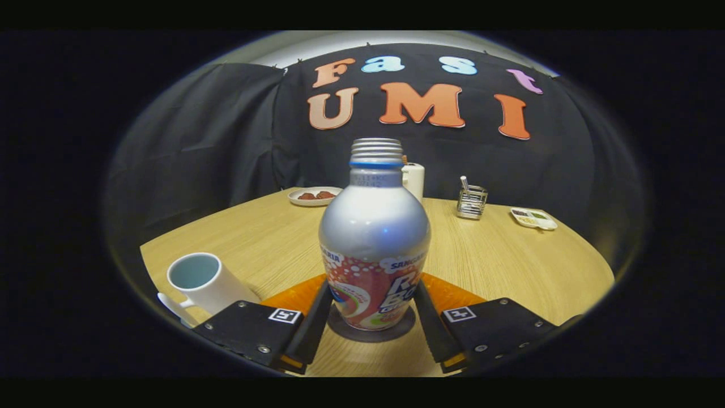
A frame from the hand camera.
In this image, the depth of the white container at x=414, y=180 is roughly 0.510 m.
Pixel x=340, y=182 lies at roughly 0.931 m from the camera.
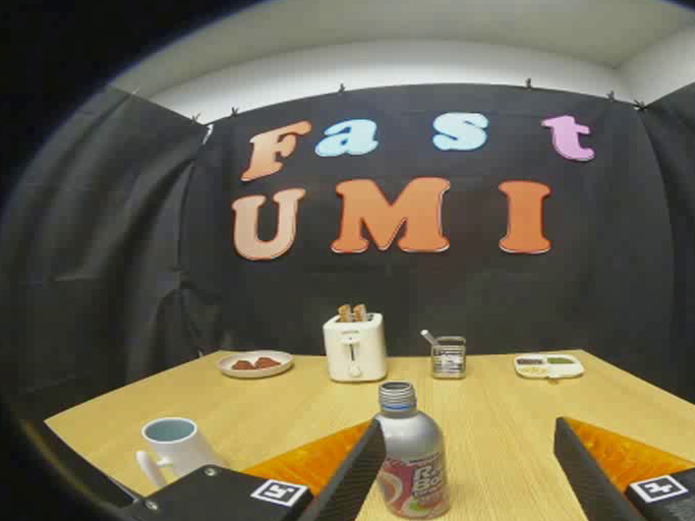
In this image, the depth of the bottle at x=411, y=454 is roughly 0.209 m.
Pixel x=296, y=337 lies at roughly 1.082 m from the camera.
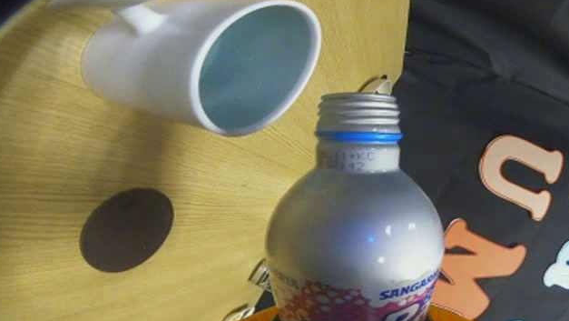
In this image, the depth of the silver bottle at x=354, y=245 is roughly 0.080 m.
Pixel x=223, y=79 lies at roughly 0.168 m from the camera.
